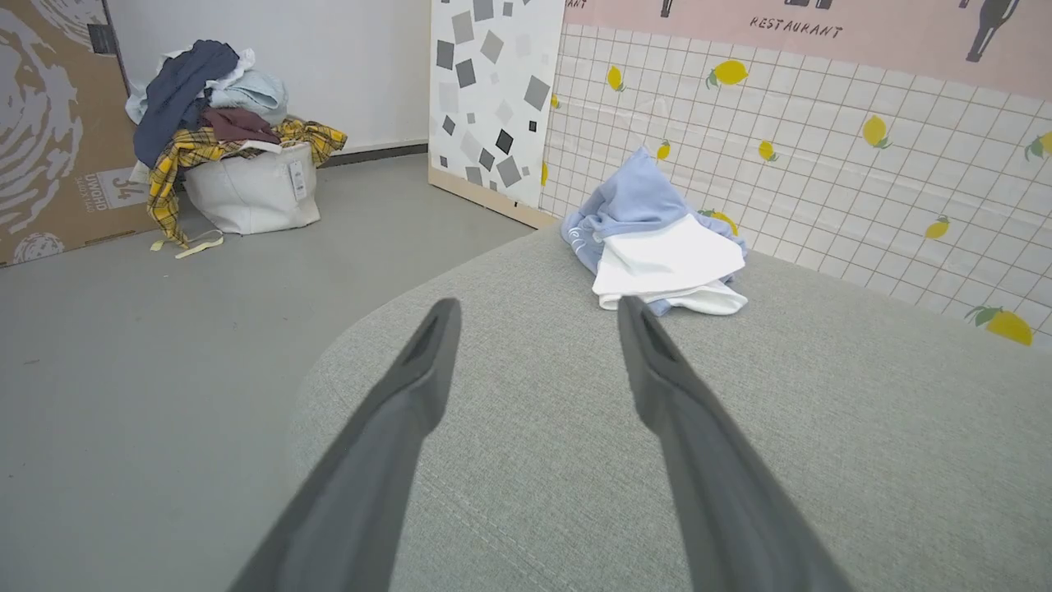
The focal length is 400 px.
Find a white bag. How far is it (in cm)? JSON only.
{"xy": [246, 190], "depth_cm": 108.7}
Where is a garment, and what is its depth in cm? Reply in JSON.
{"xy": [632, 194], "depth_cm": 36.1}
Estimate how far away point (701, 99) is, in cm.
94.5
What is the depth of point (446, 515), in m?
0.22
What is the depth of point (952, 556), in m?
0.20
